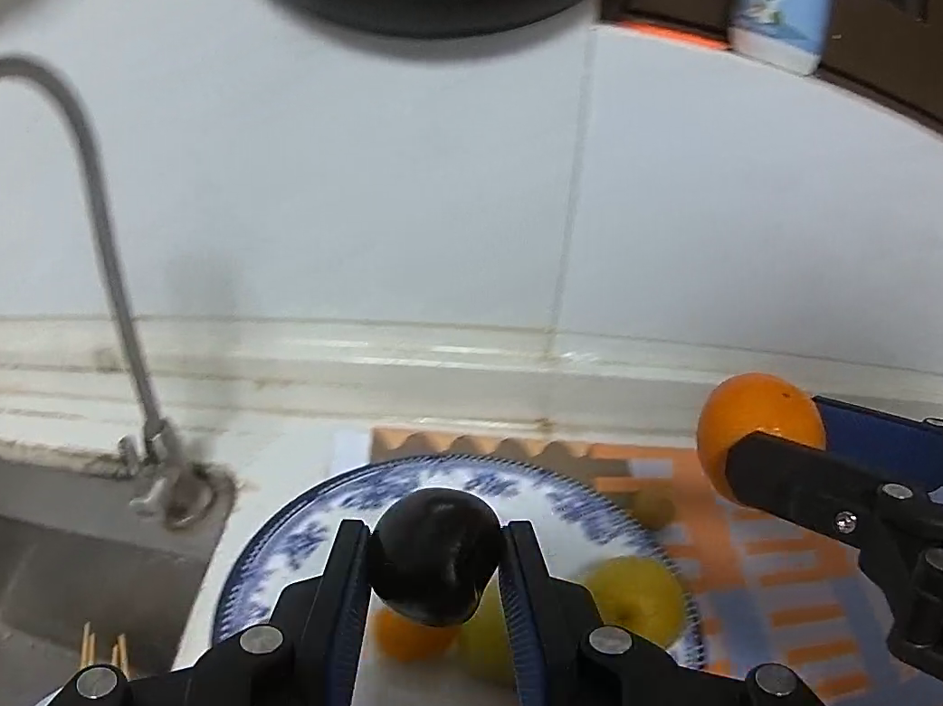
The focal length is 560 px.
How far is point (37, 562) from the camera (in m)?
0.26
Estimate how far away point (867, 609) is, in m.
0.23
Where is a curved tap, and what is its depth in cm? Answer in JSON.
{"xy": [88, 149], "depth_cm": 17.8}
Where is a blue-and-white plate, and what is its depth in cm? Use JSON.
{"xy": [297, 550], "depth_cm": 25.5}
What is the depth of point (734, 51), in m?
0.23
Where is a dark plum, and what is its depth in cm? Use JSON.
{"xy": [437, 566], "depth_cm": 10.6}
